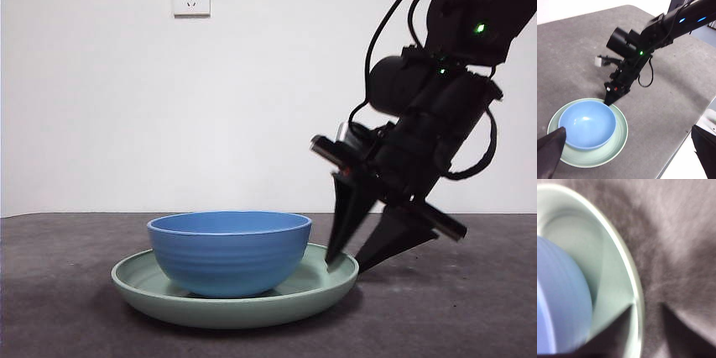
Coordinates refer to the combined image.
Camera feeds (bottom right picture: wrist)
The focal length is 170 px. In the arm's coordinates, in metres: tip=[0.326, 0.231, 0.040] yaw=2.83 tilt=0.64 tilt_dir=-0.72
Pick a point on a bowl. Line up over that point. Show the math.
Bowl: pixel (550, 302)
Spot straight below the gripper: (647, 308)
Gap right in the picture ≈ -0.035 m
Gap up in the picture ≈ 0.011 m
Picture right, in the arm's axes = (cos(yaw), sin(yaw)) = (cos(2.83), sin(2.83)) = (-0.952, 0.307)
Picture up, in the arm's axes = (-sin(yaw), cos(yaw)) = (-0.307, -0.952)
Move = gap right · picture right + gap up · picture up = -0.035 · (-0.952, 0.307) + 0.011 · (-0.307, -0.952) = (0.030, -0.021) m
New position = tip + move = (0.326, 0.231) + (0.030, -0.021) = (0.356, 0.210) m
Distance to move = √(0.030² + (-0.021)²) = 0.037 m
Lined up to begin with (within 0.02 m)? 0.037 ≥ 0.02, so no
